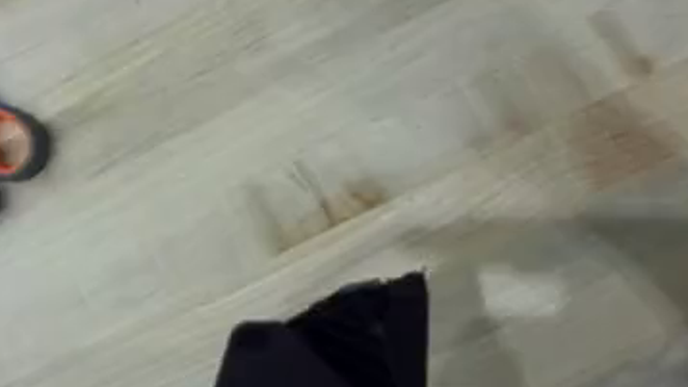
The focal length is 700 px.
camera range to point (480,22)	41 cm.
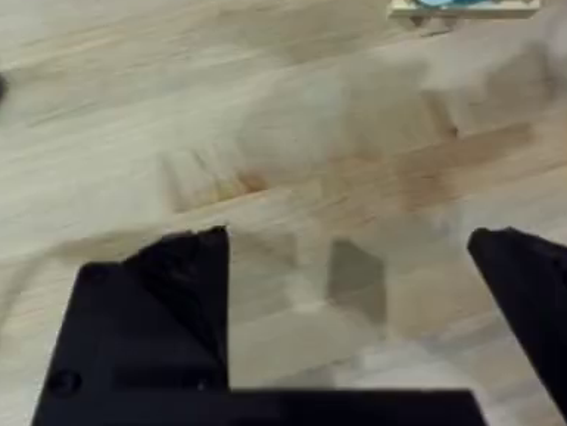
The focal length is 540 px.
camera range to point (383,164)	43 cm.
